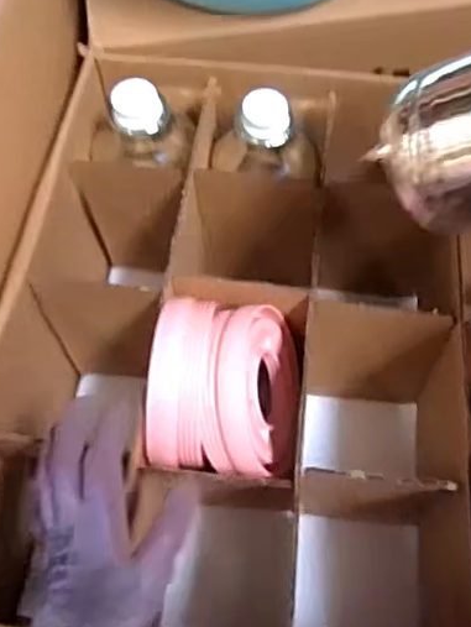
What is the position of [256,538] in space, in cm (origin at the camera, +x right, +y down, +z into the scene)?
(2.4, 20.8, 76.5)

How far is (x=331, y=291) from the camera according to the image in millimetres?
849

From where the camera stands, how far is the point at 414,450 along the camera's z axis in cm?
78.9

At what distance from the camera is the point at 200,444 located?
1.927 ft

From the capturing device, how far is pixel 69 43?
0.730 metres

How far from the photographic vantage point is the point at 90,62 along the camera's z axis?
0.719 metres

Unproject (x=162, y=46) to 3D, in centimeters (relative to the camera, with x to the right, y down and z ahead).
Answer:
(-7.7, -28.0, 75.7)

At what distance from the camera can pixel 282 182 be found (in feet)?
2.239

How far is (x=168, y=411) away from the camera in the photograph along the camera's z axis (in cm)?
57.7

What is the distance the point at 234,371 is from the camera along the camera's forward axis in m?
0.580

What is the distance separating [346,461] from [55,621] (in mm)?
400

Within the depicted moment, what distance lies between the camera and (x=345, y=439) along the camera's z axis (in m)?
0.797

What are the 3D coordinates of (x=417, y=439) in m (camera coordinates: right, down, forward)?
(0.190, 0.126, 0.790)
